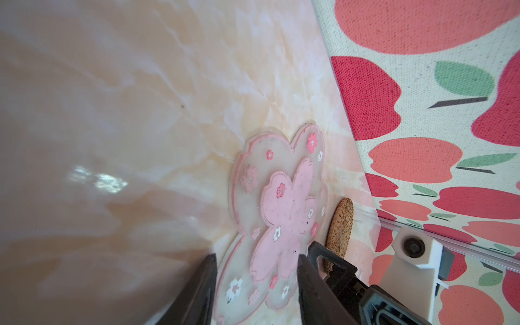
Straight-line range from the fingertips to the pink flower-shaped coaster at (281, 208): 2.1 inches.
The left/right displacement of the tan woven coaster at (340, 227) relative to the tool tip is 4.9 inches to the right.
Along the gripper's pointing direction, the tan woven coaster at (340, 227) lies ahead of the fingertips by 5.1 inches.
